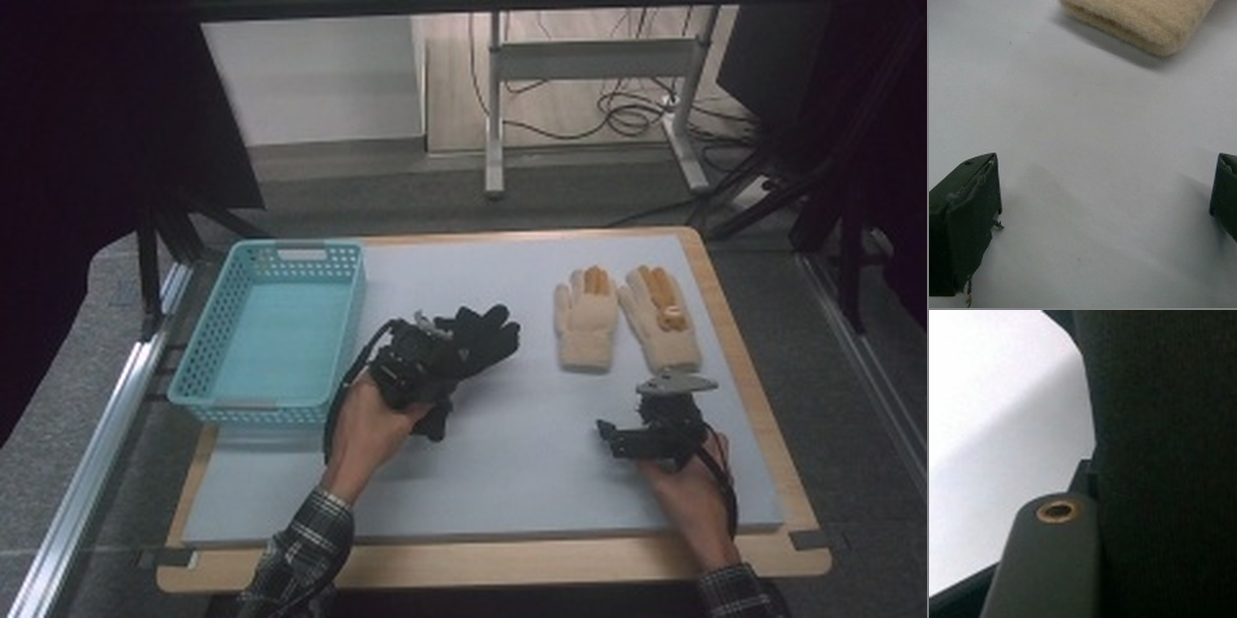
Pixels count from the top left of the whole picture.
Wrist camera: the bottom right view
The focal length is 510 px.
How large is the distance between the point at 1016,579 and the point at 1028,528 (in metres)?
0.013

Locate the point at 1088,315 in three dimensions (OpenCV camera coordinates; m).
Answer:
(0.001, -0.024, 0.083)

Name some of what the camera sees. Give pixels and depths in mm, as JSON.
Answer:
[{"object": "black glove", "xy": [1228, 402], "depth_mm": 71}]

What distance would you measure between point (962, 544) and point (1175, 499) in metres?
0.117

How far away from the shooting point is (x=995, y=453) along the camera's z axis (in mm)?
181

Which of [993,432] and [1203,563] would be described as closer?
[1203,563]

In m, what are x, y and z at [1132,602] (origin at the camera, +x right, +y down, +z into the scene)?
(0.007, 0.020, 0.073)

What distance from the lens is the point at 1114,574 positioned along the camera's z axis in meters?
0.075

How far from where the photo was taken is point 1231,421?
0.070 meters

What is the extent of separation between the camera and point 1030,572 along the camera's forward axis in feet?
0.230

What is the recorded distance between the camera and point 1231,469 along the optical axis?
0.070 m

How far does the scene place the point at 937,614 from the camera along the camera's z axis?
77 mm

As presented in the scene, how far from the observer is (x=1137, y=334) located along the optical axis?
77 millimetres

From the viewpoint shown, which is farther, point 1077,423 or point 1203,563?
point 1077,423

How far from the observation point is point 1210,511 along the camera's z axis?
0.230 ft

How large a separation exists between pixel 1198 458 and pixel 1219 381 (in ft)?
0.039

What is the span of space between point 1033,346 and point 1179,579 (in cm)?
13.5
